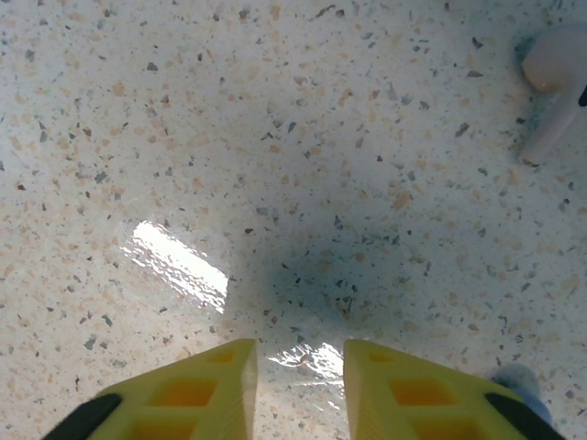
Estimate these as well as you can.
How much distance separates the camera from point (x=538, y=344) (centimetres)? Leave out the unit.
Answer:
10.5
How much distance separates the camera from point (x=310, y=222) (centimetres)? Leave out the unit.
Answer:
10.3
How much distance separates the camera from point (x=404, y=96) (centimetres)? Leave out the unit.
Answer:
9.5
